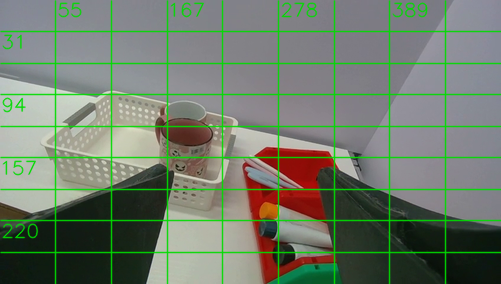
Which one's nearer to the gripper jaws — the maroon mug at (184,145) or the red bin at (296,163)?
maroon mug
